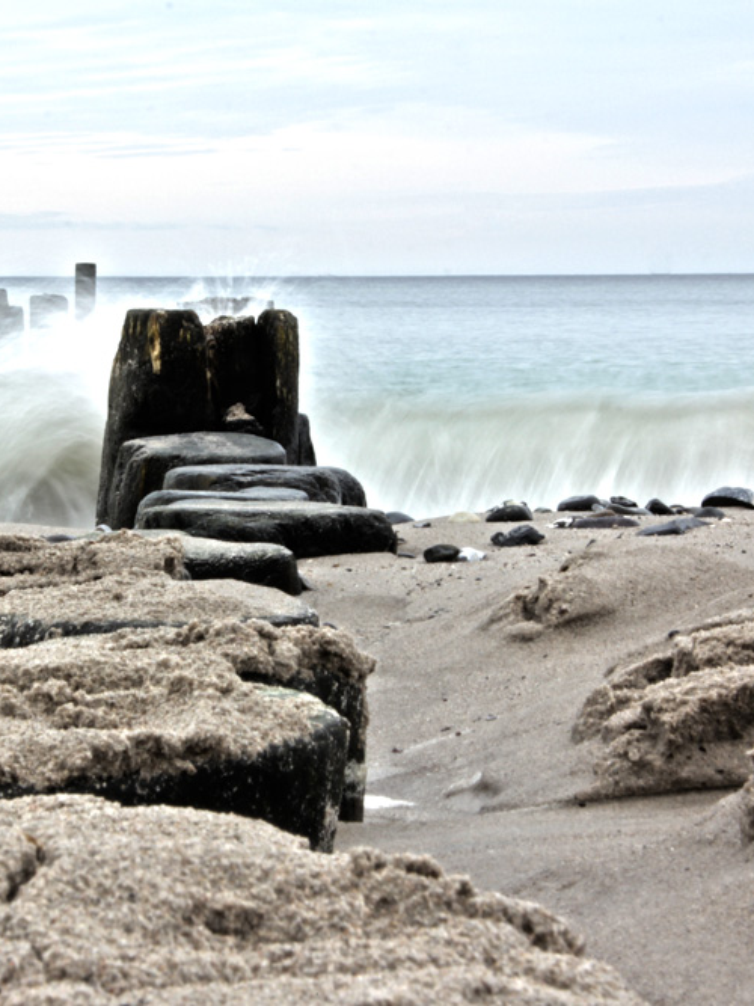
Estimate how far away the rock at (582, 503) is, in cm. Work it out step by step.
Opposite edges: (557, 504), (603, 504)
True size ≈ 27.9 cm
Size in pixels = 603 - 557 = 46 px
Focal length ≈ 1430 px
Depth = focal length * true size / size in pixels = 1430 * 27.9 / 46 = 867.3 cm
